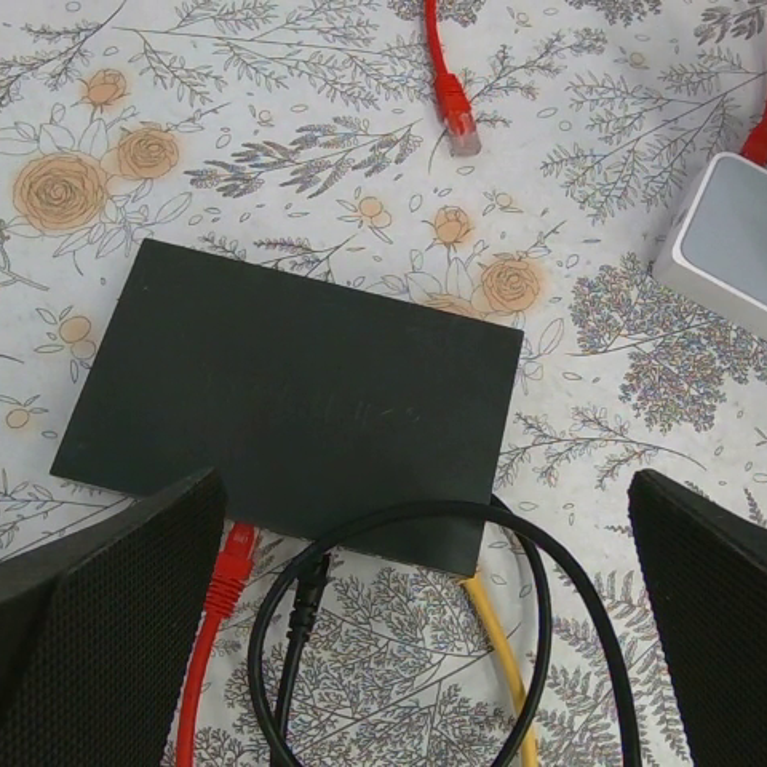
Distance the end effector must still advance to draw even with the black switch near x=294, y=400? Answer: around 8.4 centimeters
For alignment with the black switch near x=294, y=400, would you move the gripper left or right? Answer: left
